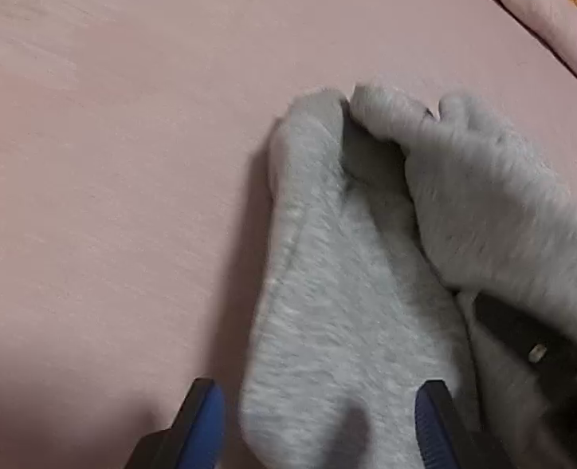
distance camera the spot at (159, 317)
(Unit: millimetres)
180 mm
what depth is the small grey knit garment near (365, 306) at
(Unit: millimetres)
169 mm
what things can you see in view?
grey cloth, pinkish surface, gripper fingers, dark strip-like object
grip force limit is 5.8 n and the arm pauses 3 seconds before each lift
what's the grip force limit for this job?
5.8 n
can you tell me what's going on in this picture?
a crumpled grey piece of fabric lies on a pinkish surface, with dark gripper fingers with blue parts reaching in from the bottom.
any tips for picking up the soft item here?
pinch a raised fold gently and lift slowly so the fabric doesn't slip or snag.
